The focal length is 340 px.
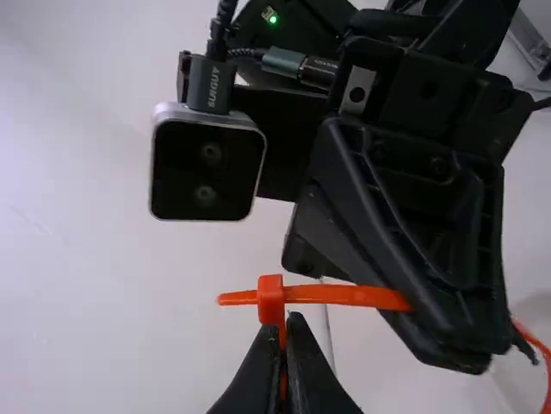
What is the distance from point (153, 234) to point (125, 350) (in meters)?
0.256

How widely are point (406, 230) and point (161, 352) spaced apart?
1.615 ft

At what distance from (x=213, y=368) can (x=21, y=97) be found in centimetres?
68.7

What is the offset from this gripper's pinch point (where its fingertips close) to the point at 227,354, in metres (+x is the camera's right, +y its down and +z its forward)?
(-0.093, 0.207, 0.468)

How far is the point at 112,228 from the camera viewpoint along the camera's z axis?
1.970 feet

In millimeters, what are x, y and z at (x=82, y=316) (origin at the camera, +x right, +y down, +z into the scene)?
(-270, 143, 448)

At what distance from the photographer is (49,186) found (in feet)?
1.889

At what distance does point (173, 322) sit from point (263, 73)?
18.31 inches

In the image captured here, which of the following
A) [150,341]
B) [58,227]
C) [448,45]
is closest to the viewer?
[448,45]

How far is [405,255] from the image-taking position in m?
0.079

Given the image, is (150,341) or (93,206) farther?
(93,206)

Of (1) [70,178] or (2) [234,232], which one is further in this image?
(2) [234,232]

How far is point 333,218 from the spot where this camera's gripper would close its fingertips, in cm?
3.8

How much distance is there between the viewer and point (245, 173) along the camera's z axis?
0.136 metres

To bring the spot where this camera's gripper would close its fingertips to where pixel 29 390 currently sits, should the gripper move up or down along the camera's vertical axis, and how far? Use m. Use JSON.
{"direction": "down", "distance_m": 0.157}

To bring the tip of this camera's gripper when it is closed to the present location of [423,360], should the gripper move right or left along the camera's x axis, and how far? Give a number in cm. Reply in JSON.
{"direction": "right", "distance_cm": 2.8}

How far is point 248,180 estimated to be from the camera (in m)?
0.138

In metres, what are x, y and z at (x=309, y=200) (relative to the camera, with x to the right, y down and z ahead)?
(0.010, -0.004, 0.124)

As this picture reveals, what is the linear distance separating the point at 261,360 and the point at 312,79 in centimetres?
13.5

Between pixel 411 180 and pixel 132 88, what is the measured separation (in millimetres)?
913

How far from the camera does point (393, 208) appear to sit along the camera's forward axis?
9.2 centimetres

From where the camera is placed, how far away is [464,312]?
0.227 feet

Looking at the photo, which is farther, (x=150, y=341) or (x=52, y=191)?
(x=52, y=191)

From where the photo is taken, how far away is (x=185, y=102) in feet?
0.433

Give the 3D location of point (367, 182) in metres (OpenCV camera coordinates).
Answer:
(0.025, -0.008, 0.099)

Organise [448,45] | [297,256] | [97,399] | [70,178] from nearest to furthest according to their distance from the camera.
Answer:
1. [297,256]
2. [448,45]
3. [97,399]
4. [70,178]

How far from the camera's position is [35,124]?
0.669 m
